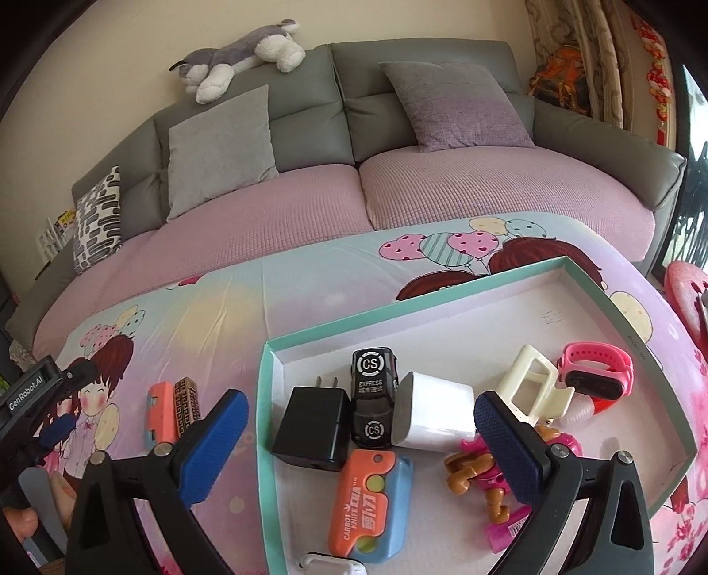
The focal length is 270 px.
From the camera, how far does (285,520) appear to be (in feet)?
0.43

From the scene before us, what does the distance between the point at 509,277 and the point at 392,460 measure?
0.18 m

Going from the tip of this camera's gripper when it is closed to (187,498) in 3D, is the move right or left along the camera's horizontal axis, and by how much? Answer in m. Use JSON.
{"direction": "left", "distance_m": 0.051}

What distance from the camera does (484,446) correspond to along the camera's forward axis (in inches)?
4.72

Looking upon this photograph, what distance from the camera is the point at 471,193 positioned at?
0.42 metres

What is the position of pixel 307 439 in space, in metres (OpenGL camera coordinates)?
(-0.031, -0.076, -0.148)

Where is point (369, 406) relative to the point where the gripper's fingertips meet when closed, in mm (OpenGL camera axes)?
(5, -21, -31)

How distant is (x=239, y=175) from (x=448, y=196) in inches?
23.77

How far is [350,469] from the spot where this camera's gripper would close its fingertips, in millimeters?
52

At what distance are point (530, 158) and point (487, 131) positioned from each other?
0.17m

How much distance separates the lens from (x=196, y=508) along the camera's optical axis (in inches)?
5.63

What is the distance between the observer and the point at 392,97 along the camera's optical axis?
0.70 meters

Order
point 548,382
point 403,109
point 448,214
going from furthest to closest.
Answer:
point 403,109, point 448,214, point 548,382

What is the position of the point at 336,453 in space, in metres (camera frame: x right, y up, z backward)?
(-0.013, -0.081, -0.141)

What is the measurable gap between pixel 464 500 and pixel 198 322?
326mm

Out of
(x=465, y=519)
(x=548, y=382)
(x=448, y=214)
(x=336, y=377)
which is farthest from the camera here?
(x=448, y=214)

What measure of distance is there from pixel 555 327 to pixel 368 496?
0.20 metres

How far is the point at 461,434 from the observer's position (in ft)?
0.43

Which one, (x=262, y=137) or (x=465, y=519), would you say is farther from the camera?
(x=262, y=137)

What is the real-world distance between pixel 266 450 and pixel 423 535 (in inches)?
4.42

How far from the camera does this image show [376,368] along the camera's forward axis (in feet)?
0.57

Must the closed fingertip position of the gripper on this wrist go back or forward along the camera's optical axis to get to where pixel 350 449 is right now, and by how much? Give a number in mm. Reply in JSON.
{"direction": "forward", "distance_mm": 25}

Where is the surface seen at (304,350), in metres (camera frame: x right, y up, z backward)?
(-0.045, -0.032, -0.221)

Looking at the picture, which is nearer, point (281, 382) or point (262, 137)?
point (281, 382)

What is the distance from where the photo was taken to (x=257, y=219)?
0.50 meters

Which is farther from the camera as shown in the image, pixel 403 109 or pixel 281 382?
pixel 403 109

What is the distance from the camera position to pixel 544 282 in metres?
0.22
